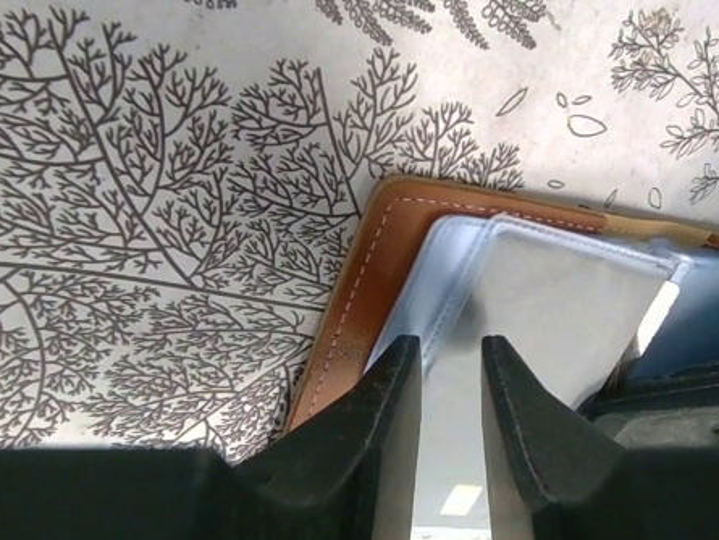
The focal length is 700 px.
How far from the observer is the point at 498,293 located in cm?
15.0

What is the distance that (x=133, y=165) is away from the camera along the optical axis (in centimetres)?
11.0

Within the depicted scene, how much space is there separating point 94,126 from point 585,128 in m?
0.09

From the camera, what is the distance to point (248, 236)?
125 mm

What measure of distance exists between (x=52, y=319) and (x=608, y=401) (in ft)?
0.43

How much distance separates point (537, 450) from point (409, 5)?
0.07 metres

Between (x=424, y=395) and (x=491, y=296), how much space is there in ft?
0.10

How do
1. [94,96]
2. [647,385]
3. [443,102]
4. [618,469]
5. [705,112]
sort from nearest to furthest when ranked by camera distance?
[618,469] → [94,96] → [443,102] → [705,112] → [647,385]

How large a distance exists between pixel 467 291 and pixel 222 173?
0.06m

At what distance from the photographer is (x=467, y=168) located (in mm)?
134

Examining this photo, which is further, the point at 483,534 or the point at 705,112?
the point at 483,534

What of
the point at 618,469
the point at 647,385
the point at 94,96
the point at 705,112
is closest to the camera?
the point at 618,469

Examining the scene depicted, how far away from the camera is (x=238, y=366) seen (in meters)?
0.14

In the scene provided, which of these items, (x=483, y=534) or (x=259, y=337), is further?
(x=483, y=534)

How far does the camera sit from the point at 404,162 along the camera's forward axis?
128mm

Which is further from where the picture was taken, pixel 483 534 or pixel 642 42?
pixel 483 534

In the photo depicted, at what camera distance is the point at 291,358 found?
0.483 feet

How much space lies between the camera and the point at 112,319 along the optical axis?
4.94 inches

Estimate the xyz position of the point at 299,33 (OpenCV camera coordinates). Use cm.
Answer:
(-0.9, -3.6, 10.7)

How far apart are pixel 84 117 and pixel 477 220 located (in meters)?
0.07

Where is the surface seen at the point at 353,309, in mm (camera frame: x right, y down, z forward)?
(-1, 8, 142)

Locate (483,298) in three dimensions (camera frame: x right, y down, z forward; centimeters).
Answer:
(2.7, 0.6, 14.9)

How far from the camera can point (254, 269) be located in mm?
130
